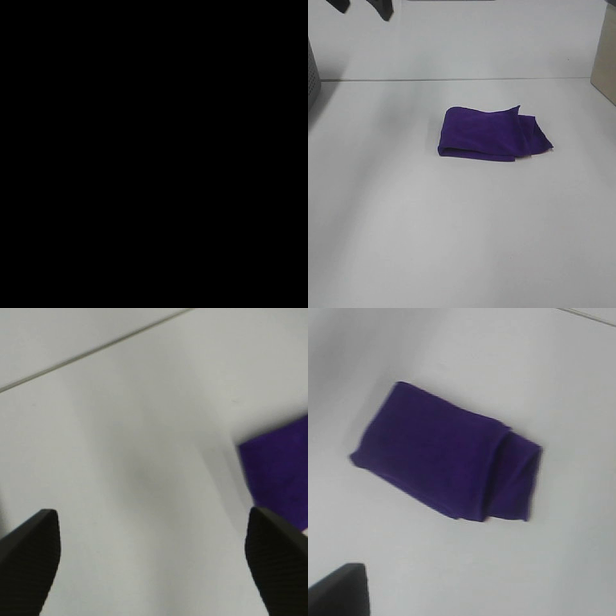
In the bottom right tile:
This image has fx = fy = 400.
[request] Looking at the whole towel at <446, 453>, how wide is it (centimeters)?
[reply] 12.2
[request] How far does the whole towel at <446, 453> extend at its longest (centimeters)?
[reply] 20.3
